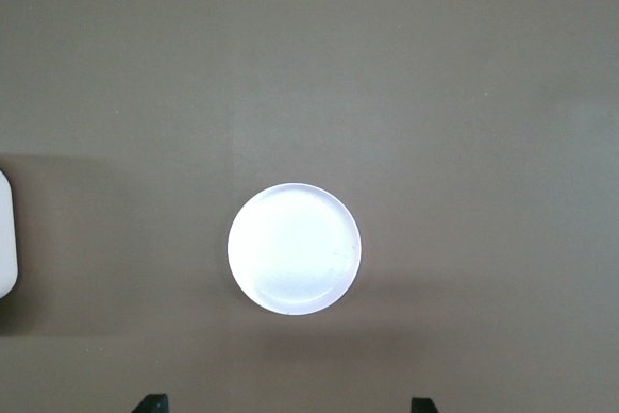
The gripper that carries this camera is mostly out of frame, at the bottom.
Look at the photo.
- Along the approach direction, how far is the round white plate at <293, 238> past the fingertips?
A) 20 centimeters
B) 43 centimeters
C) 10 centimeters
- B)
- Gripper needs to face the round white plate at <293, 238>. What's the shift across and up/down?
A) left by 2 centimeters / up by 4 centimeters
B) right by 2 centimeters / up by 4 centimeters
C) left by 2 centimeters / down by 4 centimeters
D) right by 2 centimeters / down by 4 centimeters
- A)
